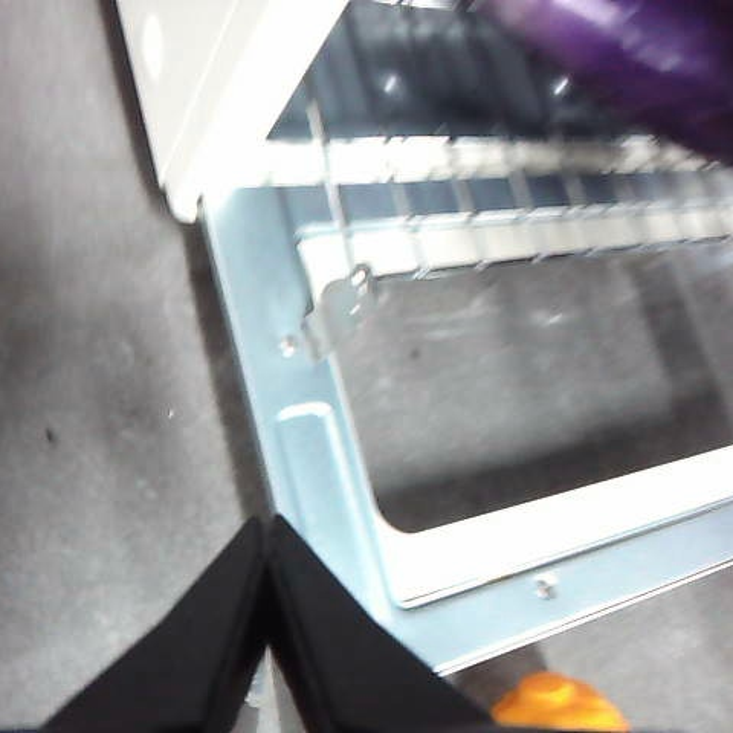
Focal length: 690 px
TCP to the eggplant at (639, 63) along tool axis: 171mm
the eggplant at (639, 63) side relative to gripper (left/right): right
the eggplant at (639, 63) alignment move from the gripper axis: 134mm right, 86mm up
